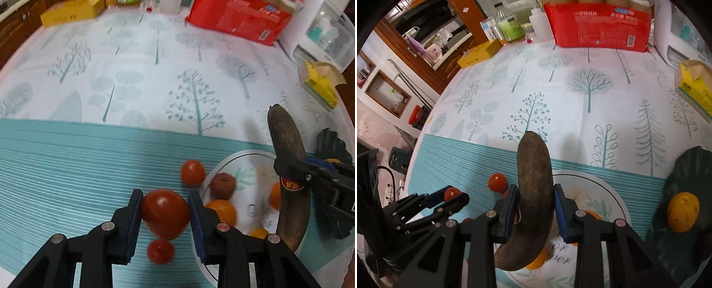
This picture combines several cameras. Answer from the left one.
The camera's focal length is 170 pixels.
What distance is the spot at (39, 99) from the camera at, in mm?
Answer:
199 millimetres.
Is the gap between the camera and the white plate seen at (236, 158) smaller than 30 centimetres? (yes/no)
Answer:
Yes.
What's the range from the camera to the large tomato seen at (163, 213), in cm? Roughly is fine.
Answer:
10 centimetres.
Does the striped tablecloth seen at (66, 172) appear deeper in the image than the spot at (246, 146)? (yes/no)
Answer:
No.
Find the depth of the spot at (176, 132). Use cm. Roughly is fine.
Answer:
22 centimetres.
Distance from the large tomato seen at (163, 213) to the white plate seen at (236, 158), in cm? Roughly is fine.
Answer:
15 centimetres.
